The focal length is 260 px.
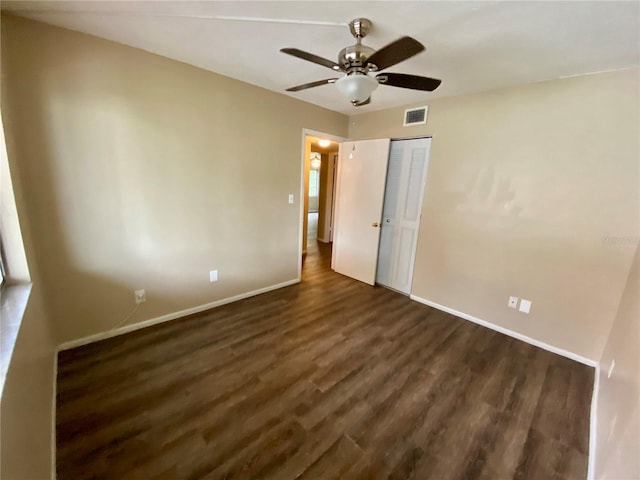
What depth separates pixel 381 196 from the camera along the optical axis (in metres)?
3.47

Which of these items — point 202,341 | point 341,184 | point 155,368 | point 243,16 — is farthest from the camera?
point 341,184

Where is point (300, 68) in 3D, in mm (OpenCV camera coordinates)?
(-170, -1494, 2279)

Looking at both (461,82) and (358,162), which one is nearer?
(461,82)

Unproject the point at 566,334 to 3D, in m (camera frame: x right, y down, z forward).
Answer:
(2.20, 0.84, 2.34)

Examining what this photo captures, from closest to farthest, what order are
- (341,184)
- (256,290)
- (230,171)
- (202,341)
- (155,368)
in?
(155,368) < (202,341) < (230,171) < (256,290) < (341,184)

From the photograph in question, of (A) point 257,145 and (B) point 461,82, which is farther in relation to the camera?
(A) point 257,145

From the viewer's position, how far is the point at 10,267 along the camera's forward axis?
4.78ft

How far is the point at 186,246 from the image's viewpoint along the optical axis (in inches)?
102

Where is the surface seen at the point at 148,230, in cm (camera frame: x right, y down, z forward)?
(-153, -8, 233)

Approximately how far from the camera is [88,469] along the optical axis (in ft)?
4.22

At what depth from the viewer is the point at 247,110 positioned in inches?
109

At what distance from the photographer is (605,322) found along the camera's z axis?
2.16m

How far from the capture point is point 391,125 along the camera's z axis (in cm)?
336

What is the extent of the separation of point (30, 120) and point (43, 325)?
4.49 ft

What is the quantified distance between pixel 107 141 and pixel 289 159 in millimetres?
1768

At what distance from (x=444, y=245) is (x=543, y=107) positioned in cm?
151

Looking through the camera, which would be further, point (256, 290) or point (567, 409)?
point (256, 290)

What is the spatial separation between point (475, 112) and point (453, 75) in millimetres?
566

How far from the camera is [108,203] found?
2.10 meters

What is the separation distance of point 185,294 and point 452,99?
3.47 meters

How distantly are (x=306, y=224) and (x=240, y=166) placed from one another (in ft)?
7.88

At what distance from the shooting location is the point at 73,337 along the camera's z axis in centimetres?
213
